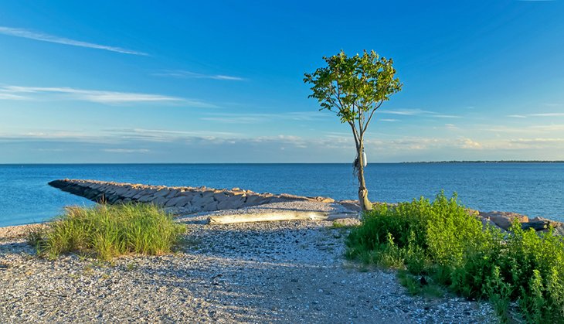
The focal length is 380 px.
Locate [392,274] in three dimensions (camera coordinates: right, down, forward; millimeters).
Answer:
(1877, 1909, 6352)

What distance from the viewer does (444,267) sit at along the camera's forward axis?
5.91 m

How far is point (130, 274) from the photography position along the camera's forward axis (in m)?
6.58

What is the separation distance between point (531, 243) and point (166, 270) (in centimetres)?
582

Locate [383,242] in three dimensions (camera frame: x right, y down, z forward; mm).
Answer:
(2101, 1661, 7758)

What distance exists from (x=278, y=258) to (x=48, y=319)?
4.14 m

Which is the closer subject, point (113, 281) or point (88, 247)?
point (113, 281)

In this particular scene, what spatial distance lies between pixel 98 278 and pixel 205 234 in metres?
3.78

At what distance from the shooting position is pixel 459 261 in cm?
585

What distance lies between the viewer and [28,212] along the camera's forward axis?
2531 cm

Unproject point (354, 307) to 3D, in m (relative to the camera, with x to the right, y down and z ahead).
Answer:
(0.98, 1.98, 5.11)

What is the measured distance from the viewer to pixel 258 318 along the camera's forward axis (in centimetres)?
479

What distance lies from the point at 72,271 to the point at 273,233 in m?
4.89

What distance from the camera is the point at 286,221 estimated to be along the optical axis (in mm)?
11781

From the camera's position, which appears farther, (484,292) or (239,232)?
(239,232)

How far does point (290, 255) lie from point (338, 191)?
37.6 m

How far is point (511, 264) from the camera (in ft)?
16.6

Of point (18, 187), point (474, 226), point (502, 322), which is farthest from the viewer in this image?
point (18, 187)

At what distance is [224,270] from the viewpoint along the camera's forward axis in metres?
6.82

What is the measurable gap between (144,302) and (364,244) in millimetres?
4456

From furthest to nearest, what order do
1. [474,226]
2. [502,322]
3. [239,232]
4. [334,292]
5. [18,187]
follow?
[18,187] > [239,232] > [474,226] > [334,292] > [502,322]

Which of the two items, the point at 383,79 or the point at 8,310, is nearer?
the point at 8,310

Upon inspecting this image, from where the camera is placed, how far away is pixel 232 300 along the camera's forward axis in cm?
535
